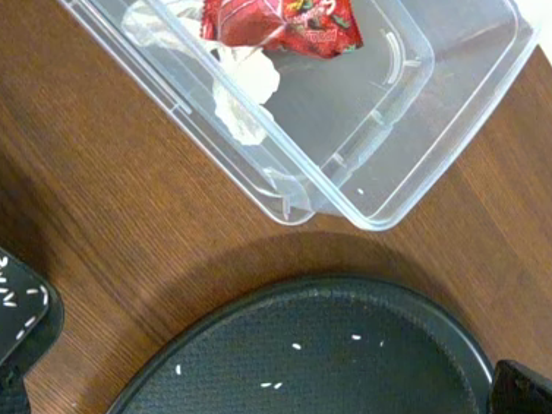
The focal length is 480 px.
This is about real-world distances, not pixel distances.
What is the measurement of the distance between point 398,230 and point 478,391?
0.16 m

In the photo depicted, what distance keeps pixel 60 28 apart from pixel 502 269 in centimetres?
39.7

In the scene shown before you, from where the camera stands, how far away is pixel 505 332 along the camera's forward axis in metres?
0.43

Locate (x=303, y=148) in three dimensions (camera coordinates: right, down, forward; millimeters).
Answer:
(20, -42, 346)

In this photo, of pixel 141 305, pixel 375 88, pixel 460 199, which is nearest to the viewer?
pixel 141 305

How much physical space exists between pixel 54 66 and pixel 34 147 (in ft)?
0.16

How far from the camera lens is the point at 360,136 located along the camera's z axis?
36.0cm

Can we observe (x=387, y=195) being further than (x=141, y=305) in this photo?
No

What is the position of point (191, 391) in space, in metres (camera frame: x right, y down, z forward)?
(-0.056, 0.122, 0.310)

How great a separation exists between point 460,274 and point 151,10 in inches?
12.65

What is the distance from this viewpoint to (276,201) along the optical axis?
0.34 metres

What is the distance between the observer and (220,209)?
0.32m

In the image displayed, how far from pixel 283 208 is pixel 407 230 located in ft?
0.37

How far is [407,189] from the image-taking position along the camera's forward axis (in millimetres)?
262

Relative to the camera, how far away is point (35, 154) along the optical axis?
0.28 m

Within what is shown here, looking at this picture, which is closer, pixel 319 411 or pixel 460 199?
pixel 319 411

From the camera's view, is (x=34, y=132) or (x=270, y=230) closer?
(x=34, y=132)

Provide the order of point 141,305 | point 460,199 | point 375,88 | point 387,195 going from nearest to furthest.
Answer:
point 387,195 → point 141,305 → point 375,88 → point 460,199

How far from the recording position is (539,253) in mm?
445

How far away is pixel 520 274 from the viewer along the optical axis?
43.5cm

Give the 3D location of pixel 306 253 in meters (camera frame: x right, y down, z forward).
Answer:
(0.022, 0.034, 0.349)

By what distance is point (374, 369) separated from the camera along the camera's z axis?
0.37 meters

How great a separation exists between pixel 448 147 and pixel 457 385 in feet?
0.76
